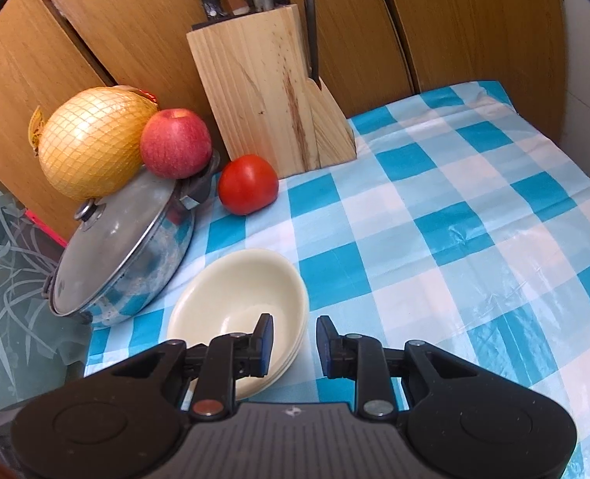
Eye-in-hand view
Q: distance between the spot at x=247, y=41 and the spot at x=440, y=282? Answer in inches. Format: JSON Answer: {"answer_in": 10.8}
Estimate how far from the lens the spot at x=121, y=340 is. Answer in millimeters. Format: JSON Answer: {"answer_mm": 299}
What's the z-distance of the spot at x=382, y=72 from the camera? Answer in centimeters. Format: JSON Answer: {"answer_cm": 34.6}
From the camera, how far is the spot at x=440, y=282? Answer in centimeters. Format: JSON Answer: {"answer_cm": 19.7}
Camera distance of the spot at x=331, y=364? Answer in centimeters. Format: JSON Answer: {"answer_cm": 9.3}
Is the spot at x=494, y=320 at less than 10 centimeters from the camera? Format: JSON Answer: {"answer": false}
